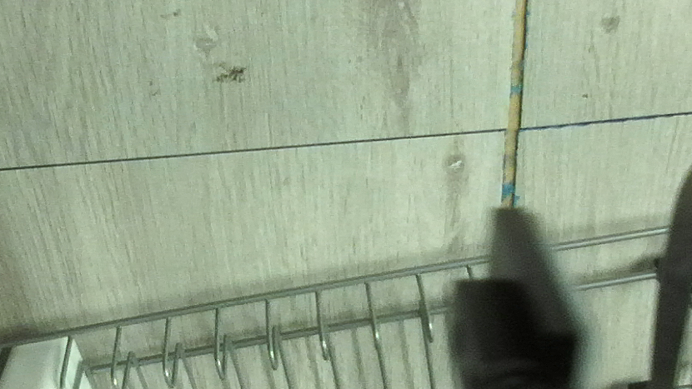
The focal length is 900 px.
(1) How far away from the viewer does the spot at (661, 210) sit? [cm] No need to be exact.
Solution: 48cm
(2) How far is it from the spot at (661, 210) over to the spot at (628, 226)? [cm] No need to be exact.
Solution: 2cm
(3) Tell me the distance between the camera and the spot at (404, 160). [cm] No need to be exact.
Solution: 45cm
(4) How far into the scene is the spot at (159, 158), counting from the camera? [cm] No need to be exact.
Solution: 44cm
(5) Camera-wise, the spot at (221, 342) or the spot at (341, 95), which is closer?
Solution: the spot at (341, 95)
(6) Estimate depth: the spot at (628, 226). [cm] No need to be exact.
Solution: 48cm
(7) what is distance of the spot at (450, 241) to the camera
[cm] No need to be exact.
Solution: 48cm
